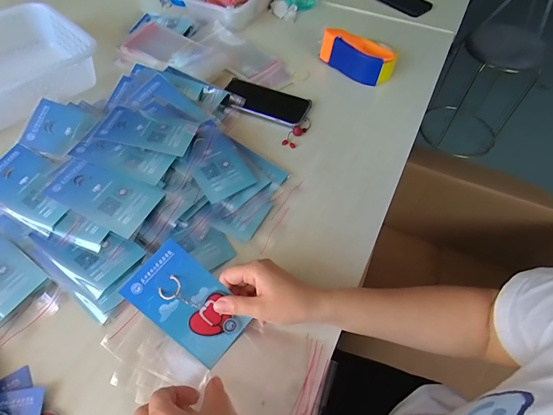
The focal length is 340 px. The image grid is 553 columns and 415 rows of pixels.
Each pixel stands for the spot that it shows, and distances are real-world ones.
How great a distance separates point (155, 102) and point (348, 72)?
38.7 centimetres

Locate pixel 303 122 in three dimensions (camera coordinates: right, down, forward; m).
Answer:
(0.049, -0.155, 0.616)

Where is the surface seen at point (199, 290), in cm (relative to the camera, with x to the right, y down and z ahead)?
(-8.8, 9.5, 38.8)

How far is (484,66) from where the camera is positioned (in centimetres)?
121.1

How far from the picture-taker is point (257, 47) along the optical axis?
734 millimetres

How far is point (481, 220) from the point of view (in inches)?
42.99

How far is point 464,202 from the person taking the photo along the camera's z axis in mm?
1068

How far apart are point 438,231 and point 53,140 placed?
113.0 cm

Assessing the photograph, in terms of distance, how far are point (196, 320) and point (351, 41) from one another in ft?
1.949

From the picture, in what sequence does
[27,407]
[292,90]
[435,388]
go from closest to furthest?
[27,407], [435,388], [292,90]

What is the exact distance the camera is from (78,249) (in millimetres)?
433

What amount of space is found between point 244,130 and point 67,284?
354mm

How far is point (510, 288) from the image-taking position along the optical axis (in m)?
0.367

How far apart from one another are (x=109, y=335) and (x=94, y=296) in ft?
0.164

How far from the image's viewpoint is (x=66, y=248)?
434mm

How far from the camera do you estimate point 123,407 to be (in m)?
0.363

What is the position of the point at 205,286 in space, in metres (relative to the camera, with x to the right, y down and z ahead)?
(-0.081, 0.090, 0.388)

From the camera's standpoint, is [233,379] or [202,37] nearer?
[233,379]

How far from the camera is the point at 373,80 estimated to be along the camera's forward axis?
2.215ft

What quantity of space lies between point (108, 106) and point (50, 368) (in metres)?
0.393

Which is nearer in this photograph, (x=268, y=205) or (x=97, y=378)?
(x=97, y=378)

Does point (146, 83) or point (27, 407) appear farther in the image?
point (146, 83)

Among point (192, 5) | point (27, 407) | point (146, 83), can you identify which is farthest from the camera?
point (192, 5)
